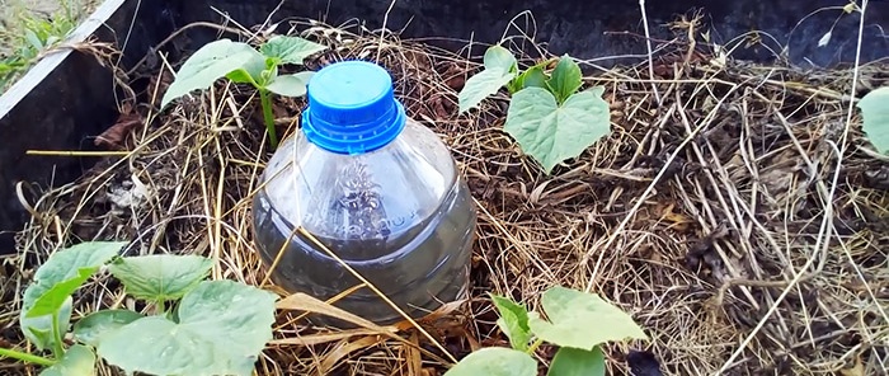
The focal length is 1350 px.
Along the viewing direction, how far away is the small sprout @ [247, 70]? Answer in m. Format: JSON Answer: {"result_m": 0.704}
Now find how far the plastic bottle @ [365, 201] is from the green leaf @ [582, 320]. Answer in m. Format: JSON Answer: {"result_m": 0.117}
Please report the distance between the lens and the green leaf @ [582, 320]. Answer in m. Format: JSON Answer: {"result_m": 0.582}
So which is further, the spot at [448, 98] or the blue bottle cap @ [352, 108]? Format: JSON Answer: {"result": "spot at [448, 98]"}
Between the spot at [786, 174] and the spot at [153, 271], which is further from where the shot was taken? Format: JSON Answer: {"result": "spot at [786, 174]"}
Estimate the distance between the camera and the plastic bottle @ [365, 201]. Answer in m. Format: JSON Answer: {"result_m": 0.624}
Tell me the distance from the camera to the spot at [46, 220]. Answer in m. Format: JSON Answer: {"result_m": 0.694}
